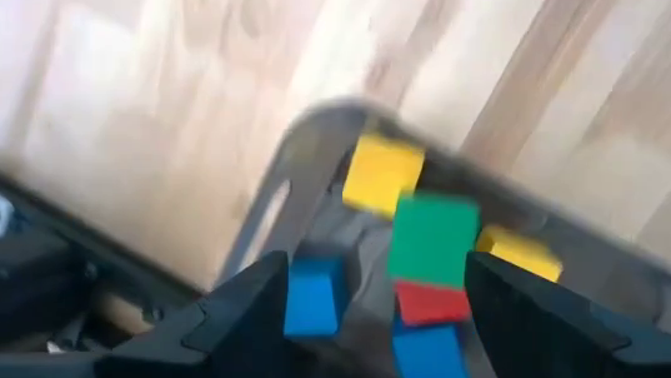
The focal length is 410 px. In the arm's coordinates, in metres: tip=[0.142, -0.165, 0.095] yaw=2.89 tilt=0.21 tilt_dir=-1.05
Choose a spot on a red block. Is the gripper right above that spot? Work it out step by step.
Red block: pixel (434, 304)
Going straight down, the gripper lands at: (383, 211)
Error right in the image ≈ 0.024 m
Error up in the image ≈ -0.040 m
Image right, in the arm's axes = (cos(yaw), sin(yaw)) = (cos(2.89), sin(2.89)) = (-0.969, 0.249)
Image up, in the arm's axes = (-sin(yaw), cos(yaw)) = (-0.249, -0.969)
Move = error right × image right + error up × image up = 0.024 × (-0.969, 0.249) + (-0.040) × (-0.249, -0.969) = (-0.013, 0.045) m
Target = tip + move = (0.142, -0.165) + (-0.013, 0.045) = (0.129, -0.120) m
Distance to move = √((-0.013)² + 0.045²) = 0.047 m
Lined up (within 0.02 m)? 0.047 ≥ 0.02, so no
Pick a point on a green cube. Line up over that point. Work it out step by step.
Green cube: pixel (436, 219)
Going straight down, the gripper lands at: (383, 211)
Error right in the image ≈ 0.021 m
Error up in the image ≈ 0.002 m
Image right, in the arm's axes = (cos(yaw), sin(yaw)) = (cos(2.89), sin(2.89)) = (-0.969, 0.249)
Image up, in the arm's axes = (-sin(yaw), cos(yaw)) = (-0.249, -0.969)
Move = error right × image right + error up × image up = 0.021 × (-0.969, 0.249) + 0.002 × (-0.249, -0.969) = (-0.021, 0.003) m
Target = tip + move = (0.142, -0.165) + (-0.021, 0.003) = (0.121, -0.162) m
Distance to move = √((-0.021)² + 0.003²) = 0.021 m
Lined up to begin with (within 0.02 m)? 0.021 ≥ 0.02, so no
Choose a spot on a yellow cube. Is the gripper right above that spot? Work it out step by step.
Yellow cube: pixel (386, 159)
Going straight down, the gripper lands at: (383, 211)
Error right in the image ≈ 0.001 m
Error up in the image ≈ 0.023 m
Image right, in the arm's axes = (cos(yaw), sin(yaw)) = (cos(2.89), sin(2.89)) = (-0.969, 0.249)
Image up, in the arm's axes = (-sin(yaw), cos(yaw)) = (-0.249, -0.969)
Move = error right × image right + error up × image up = 0.001 × (-0.969, 0.249) + 0.023 × (-0.249, -0.969) = (-0.007, -0.022) m
Target = tip + move = (0.142, -0.165) + (-0.007, -0.022) = (0.135, -0.187) m
Distance to move = √((-0.007)² + (-0.022)²) = 0.023 m
Lined up (within 0.02 m)? 0.023 ≥ 0.02, so no
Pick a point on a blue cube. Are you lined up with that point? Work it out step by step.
Blue cube: pixel (316, 303)
Going straight down, the gripper lands at: (383, 211)
Error right in the image ≈ -0.030 m
Error up in the image ≈ -0.046 m
Image right, in the arm's axes = (cos(yaw), sin(yaw)) = (cos(2.89), sin(2.89)) = (-0.969, 0.249)
Image up, in the arm's axes = (-sin(yaw), cos(yaw)) = (-0.249, -0.969)
Move = error right × image right + error up × image up = -0.030 × (-0.969, 0.249) + (-0.046) × (-0.249, -0.969) = (0.041, 0.037) m
Target = tip + move = (0.142, -0.165) + (0.041, 0.037) = (0.183, -0.128) m
Distance to move = √(0.041² + 0.037²) = 0.055 m
Lined up (within 0.02 m)? 0.055 ≥ 0.02, so no
